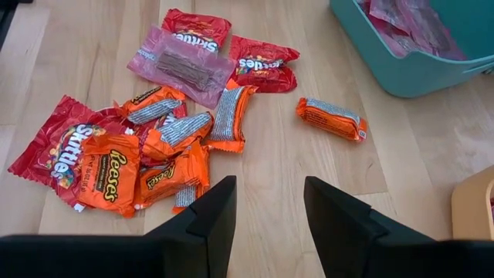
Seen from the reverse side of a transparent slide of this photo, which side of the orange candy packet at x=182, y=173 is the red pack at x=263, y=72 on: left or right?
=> left
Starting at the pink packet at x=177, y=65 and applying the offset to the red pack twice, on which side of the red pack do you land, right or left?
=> right
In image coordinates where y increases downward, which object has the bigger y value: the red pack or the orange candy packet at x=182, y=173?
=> the orange candy packet
